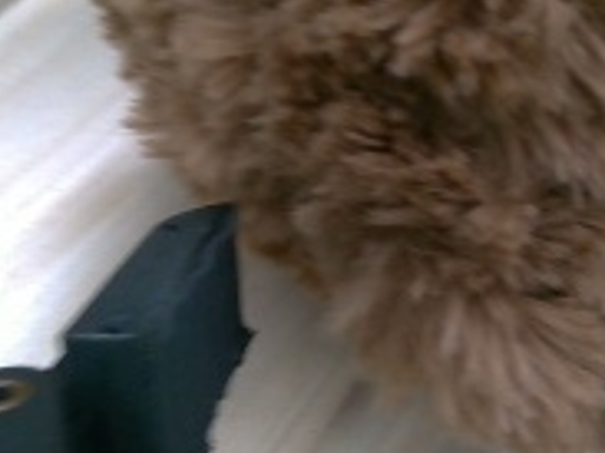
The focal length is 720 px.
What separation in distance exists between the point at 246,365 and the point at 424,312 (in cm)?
6.4

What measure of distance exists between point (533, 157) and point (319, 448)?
0.081 metres

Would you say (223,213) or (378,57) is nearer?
(378,57)

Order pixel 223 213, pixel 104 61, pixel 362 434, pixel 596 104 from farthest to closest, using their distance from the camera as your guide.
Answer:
1. pixel 104 61
2. pixel 362 434
3. pixel 223 213
4. pixel 596 104

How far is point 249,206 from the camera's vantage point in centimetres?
10.1

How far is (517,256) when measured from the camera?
7.9 centimetres

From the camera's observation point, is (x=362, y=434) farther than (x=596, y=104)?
Yes

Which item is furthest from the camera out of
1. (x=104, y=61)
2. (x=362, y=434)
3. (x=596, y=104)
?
(x=104, y=61)

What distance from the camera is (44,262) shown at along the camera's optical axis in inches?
5.84

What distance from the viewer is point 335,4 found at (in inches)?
2.96

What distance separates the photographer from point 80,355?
7.1 centimetres

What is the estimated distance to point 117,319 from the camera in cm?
7.4

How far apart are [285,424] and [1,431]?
0.078 m

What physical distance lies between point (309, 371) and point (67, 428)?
0.260 ft

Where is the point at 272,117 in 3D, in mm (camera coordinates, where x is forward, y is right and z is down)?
(85, -3, -13)

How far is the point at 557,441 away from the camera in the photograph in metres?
0.086

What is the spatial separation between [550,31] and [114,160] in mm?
115

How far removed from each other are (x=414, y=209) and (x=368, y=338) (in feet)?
0.065

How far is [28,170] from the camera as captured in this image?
0.159m

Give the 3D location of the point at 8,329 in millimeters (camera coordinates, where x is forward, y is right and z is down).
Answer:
(141, -54, 19)

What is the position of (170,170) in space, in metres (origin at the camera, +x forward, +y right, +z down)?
(0.163, -0.029, -0.012)

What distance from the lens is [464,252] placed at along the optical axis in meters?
0.082
